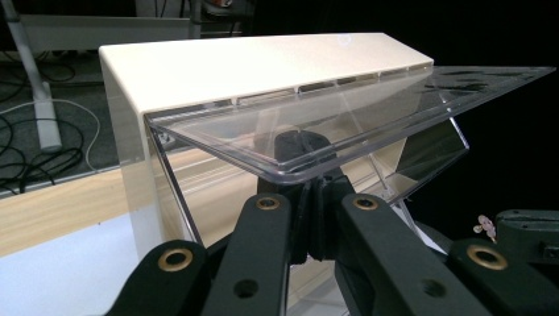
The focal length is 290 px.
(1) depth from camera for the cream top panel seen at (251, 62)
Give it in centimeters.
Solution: 17.6 centimeters
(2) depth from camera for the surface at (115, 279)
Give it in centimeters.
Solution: 30.2 centimeters
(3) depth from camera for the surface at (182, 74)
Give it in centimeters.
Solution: 14.9 centimeters
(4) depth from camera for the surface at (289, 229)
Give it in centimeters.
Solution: 6.7 centimeters
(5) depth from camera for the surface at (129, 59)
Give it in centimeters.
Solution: 14.7 centimeters
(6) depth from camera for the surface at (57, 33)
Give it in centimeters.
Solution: 118.7 centimeters
